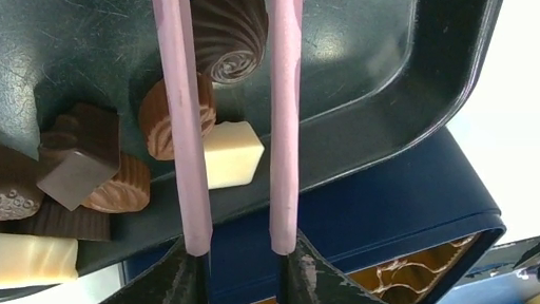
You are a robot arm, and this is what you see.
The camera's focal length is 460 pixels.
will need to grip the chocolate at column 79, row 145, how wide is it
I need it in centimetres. roughly 3.4 centimetres
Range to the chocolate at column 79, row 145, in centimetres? The chocolate at column 79, row 145 sits about 13.9 centimetres away.
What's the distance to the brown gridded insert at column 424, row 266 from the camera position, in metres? Around 0.282 metres.
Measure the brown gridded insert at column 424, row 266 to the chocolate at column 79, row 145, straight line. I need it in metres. ~0.226 metres
